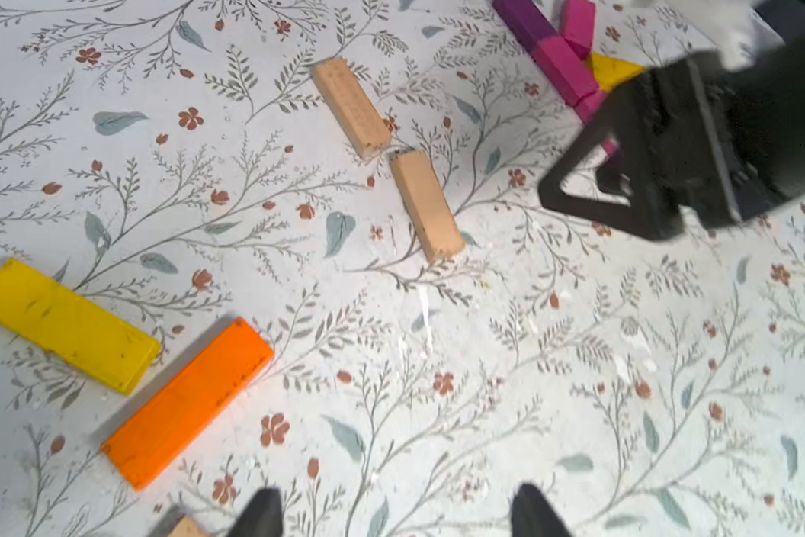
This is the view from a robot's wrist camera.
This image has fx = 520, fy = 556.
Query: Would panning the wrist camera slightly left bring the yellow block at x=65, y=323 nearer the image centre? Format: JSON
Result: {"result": "yes"}
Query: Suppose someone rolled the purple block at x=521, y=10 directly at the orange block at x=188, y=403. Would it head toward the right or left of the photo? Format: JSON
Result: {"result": "left"}
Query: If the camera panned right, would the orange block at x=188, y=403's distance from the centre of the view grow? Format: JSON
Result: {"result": "yes"}
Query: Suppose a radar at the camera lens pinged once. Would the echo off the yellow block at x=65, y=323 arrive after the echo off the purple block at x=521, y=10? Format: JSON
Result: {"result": "no"}
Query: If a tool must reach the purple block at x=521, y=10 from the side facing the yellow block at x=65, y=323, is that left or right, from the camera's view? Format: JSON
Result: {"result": "left"}
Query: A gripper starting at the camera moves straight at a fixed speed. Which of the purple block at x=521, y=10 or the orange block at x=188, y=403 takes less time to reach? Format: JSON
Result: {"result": "the orange block"}
